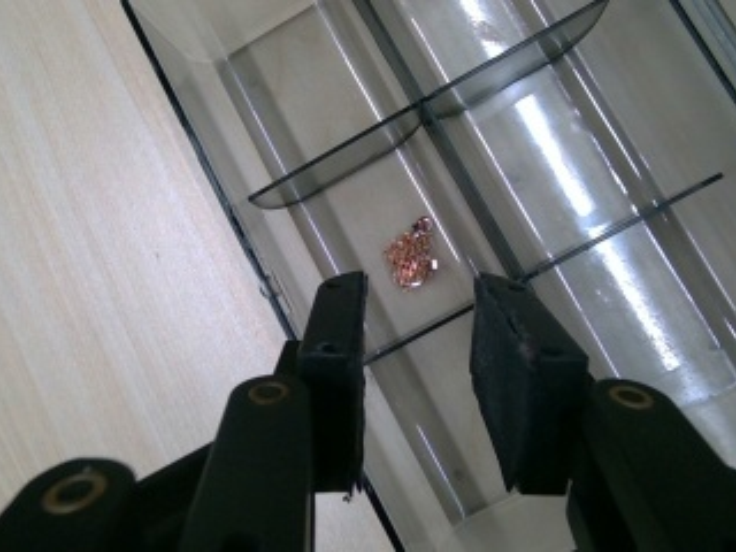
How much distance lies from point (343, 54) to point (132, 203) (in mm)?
94

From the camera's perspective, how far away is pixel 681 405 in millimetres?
153

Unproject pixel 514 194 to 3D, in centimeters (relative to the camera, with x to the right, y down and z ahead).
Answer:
(4.8, -2.7, 16.3)

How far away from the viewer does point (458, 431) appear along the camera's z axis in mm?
163

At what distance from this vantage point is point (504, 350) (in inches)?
3.19

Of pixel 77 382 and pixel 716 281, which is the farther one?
pixel 77 382

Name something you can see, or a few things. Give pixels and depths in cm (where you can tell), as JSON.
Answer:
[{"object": "small rose-gold trinket", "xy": [412, 251], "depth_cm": 16.6}, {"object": "smoky clear compartment box", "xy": [424, 113]}]

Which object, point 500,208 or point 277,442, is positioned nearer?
point 277,442

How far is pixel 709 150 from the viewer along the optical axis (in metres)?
0.15

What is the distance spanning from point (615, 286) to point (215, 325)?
134mm

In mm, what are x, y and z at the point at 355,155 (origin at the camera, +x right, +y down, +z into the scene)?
(-4, -39, 162)

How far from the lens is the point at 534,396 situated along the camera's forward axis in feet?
0.23

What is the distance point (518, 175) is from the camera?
0.16m

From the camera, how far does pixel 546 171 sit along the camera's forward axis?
0.16 metres

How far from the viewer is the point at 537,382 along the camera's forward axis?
6.9 cm

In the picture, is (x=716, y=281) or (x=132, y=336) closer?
(x=716, y=281)

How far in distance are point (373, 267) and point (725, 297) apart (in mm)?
110

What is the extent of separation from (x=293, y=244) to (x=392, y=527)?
10.0cm
